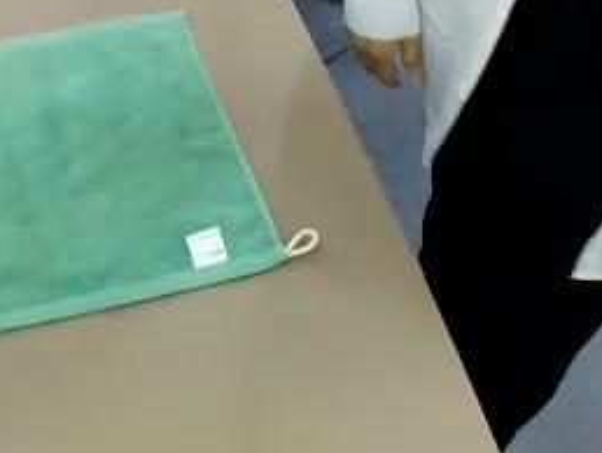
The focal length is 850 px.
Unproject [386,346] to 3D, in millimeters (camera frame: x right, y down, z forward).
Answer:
(76, 104, 739)

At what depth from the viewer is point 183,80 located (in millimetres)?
872

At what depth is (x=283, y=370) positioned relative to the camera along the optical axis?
712 mm

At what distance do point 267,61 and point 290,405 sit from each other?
1.271 feet

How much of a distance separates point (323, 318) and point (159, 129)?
255 millimetres

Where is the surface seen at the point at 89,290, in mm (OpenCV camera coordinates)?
(-185, 56, 726)

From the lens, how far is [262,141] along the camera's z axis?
0.842m

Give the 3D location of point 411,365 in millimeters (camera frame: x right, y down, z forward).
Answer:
(98, 120, 732)

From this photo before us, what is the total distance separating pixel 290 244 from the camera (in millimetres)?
778

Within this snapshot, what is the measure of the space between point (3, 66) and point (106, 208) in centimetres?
22.3

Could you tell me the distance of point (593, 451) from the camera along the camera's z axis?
1.662 m

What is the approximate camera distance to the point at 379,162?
79.01 inches

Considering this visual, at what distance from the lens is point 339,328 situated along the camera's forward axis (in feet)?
2.433

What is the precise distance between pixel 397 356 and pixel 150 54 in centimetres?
41.4

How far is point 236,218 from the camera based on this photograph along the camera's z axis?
78.5 cm

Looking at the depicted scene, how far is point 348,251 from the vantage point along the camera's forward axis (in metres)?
0.785
